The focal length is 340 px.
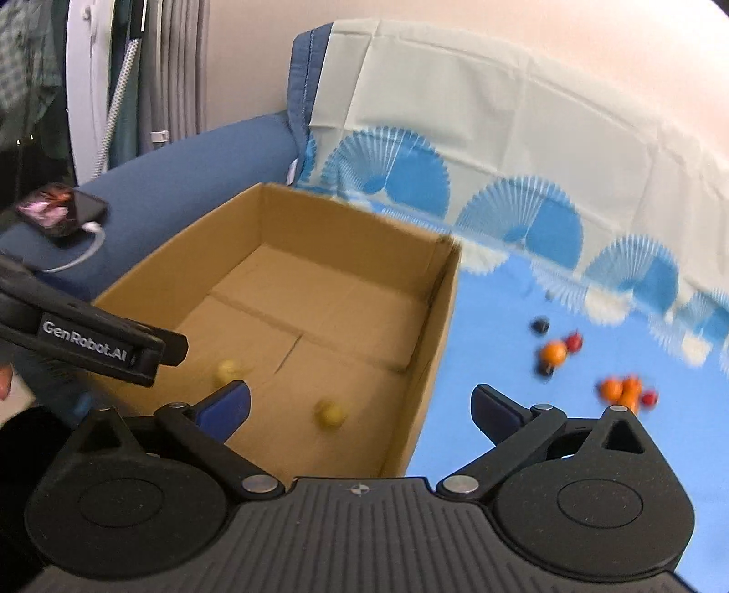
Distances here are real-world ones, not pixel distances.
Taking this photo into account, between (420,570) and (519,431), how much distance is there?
0.165 feet

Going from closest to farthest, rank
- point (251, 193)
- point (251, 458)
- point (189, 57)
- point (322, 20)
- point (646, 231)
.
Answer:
point (251, 458), point (251, 193), point (646, 231), point (322, 20), point (189, 57)

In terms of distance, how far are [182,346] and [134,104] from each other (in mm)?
823

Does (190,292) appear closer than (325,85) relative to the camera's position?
Yes

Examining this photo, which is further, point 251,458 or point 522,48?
point 522,48

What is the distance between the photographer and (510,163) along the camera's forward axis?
22.03 inches

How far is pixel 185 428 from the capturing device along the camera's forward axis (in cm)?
7.5

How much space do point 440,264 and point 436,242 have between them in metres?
0.030

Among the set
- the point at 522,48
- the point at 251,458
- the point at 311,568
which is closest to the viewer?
the point at 311,568

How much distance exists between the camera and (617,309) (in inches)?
21.55

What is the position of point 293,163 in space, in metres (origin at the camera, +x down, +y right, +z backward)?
(-0.280, -0.134, -0.626)

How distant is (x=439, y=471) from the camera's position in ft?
1.001

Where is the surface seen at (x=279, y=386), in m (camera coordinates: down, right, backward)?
(0.079, -0.080, -0.324)

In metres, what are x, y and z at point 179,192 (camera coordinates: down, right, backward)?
(-0.148, -0.238, -0.385)

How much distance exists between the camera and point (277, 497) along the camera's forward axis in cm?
5.4

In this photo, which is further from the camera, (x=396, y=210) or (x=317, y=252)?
(x=396, y=210)

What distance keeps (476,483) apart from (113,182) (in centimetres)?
48.8

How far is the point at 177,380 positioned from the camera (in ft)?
0.986

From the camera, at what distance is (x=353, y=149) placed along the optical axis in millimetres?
616

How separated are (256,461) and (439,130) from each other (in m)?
0.602

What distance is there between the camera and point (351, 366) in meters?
0.358

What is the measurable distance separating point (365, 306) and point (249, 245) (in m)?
0.184

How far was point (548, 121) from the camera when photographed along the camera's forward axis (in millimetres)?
500
